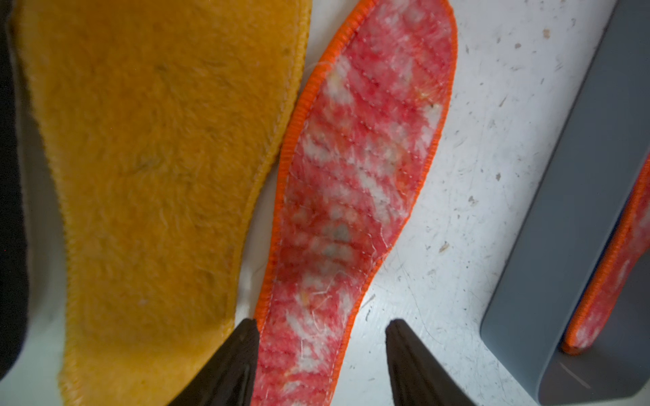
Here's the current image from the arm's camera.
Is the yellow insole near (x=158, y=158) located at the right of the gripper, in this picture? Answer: Nope
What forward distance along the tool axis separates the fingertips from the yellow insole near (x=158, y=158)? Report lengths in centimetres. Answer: Roughly 1.5 cm ahead of the tips.
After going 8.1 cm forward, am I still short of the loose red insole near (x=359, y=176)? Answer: Nope
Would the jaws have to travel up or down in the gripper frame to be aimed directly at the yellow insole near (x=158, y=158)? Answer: In the gripper's frame, the vertical direction toward the yellow insole near (x=158, y=158) is up.
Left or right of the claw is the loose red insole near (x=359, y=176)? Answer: The answer is right.
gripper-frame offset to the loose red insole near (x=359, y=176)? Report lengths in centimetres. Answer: It's 1.6 cm right, 5.0 cm up and 3.8 cm forward in the gripper's frame.
